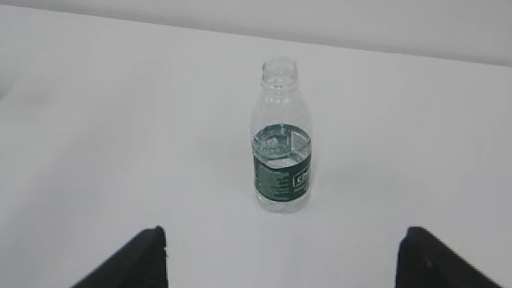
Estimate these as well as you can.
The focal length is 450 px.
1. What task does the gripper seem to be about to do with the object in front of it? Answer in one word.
Grasping
2. How far does the arm still need to advance before the fingertips are even with the bottle located at (281, 151)?
27.3 cm forward.
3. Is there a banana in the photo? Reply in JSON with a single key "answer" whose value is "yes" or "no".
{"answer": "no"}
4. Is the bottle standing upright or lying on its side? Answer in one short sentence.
The bottle is standing upright.
